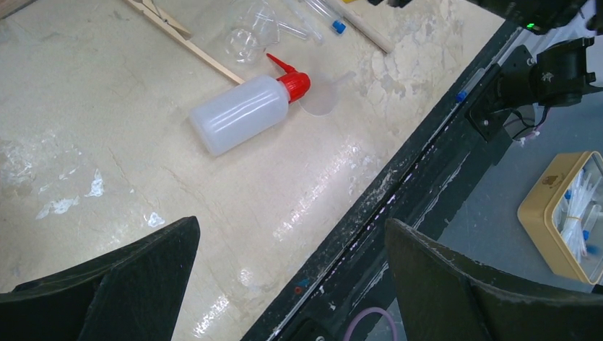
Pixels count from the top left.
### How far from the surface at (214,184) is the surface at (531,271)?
Close to 60 centimeters.

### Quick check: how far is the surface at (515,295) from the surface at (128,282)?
Estimated: 10 centimeters.

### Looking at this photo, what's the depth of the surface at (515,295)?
It's about 6 centimeters away.

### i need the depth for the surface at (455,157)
Somewhere near 51 centimeters.

